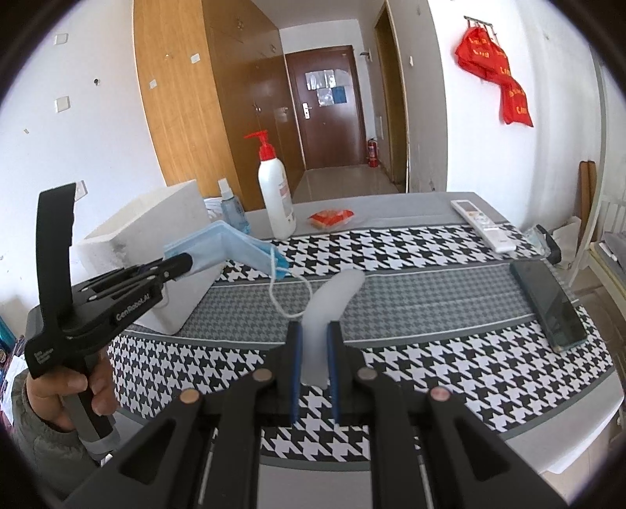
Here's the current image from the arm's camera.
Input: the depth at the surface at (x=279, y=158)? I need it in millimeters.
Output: approximately 2355 millimeters
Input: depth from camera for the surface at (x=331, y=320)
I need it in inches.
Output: approximately 4.7 inches
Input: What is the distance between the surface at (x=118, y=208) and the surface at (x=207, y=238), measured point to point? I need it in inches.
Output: approximately 52.0 inches
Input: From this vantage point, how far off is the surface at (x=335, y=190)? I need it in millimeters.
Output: approximately 2744 millimeters
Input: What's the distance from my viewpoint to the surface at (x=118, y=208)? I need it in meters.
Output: approximately 1.020 meters
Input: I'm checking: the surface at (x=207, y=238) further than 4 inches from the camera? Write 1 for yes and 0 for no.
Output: 1
